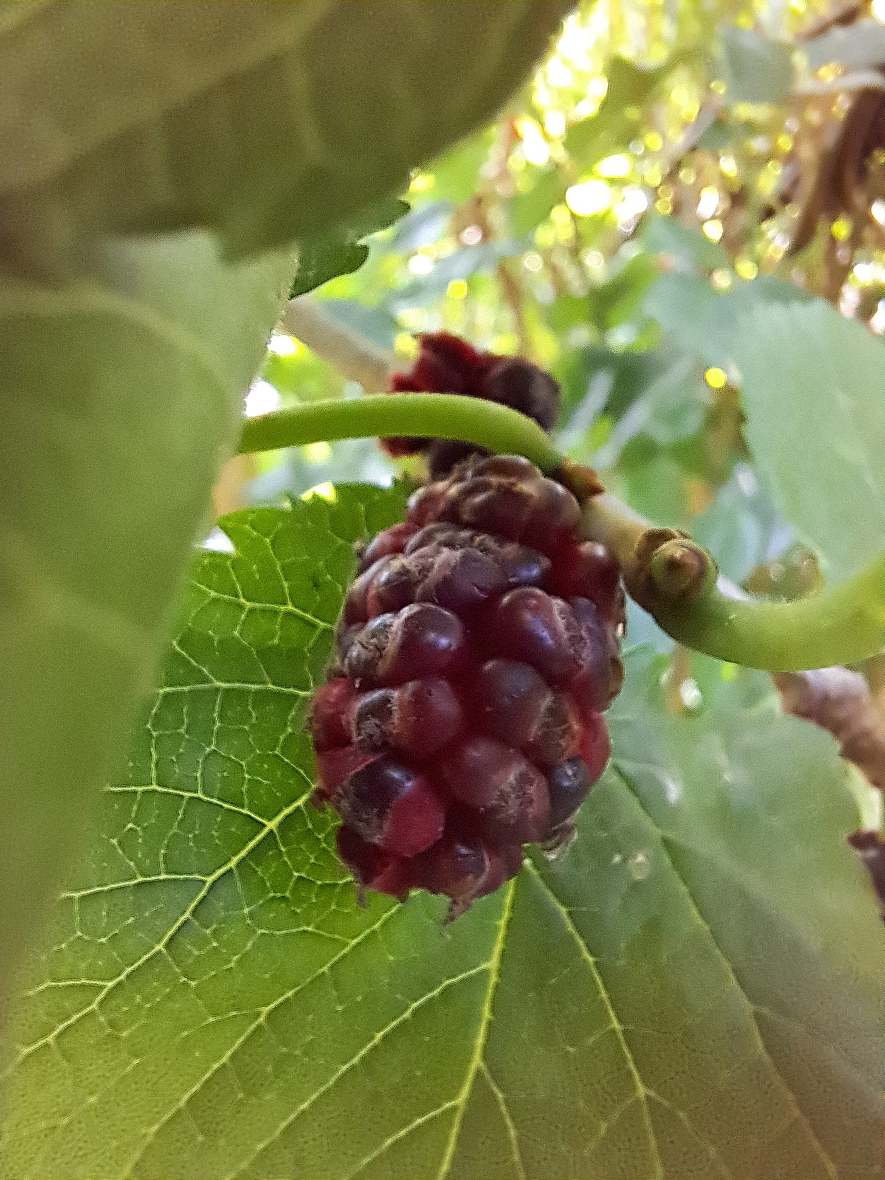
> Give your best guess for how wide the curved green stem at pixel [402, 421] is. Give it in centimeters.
It measures about 0.2 centimeters.
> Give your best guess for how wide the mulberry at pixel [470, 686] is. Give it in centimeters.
It measures about 1.4 centimeters.
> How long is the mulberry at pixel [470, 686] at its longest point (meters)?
close to 0.023 meters
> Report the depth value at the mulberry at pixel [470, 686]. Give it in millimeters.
About 78 millimeters.
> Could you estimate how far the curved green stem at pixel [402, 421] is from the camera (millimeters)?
Its depth is about 81 millimeters.
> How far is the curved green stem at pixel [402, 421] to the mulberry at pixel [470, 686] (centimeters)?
They're about 1.5 centimeters apart.
